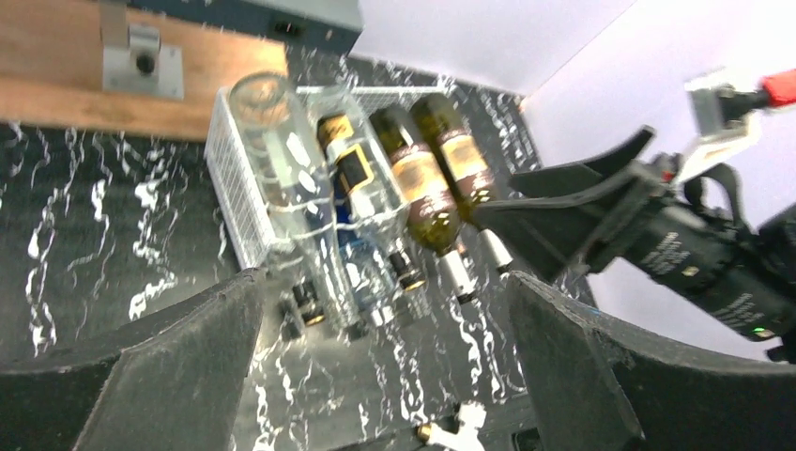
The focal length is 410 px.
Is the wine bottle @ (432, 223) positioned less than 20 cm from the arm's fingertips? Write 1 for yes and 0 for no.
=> 0
